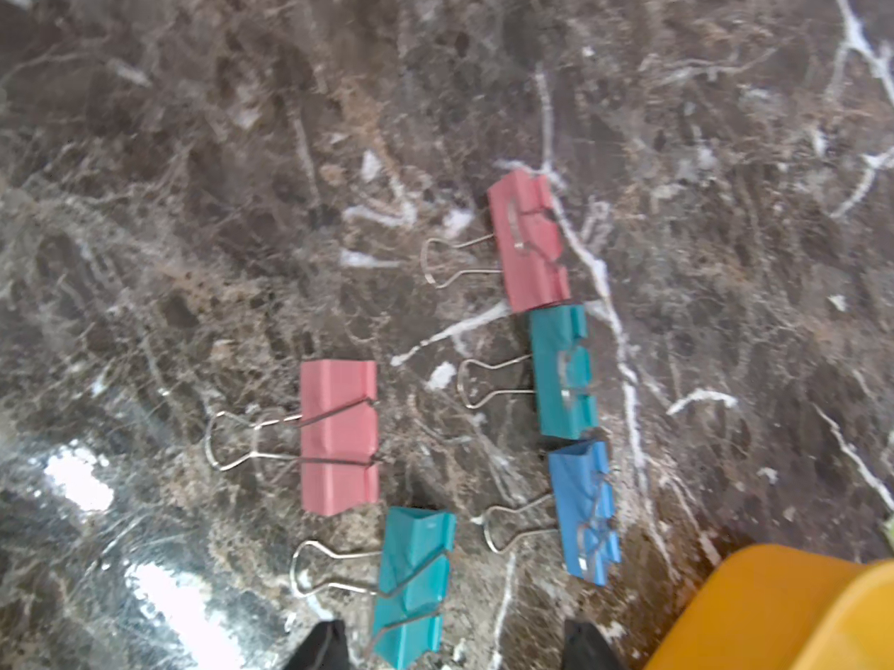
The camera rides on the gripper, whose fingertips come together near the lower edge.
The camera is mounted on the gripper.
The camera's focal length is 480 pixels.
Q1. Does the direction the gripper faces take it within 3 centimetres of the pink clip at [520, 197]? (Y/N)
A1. N.

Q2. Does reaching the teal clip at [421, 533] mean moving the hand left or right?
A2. left

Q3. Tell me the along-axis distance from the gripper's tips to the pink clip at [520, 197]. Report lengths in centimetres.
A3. 13.2

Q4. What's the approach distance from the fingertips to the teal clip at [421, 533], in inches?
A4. 2.7

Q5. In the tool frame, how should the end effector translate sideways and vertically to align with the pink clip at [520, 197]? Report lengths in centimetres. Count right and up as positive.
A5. [2.6, 6.3]

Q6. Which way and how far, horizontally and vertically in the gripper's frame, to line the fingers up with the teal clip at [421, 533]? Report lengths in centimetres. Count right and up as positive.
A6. [-1.2, -3.8]

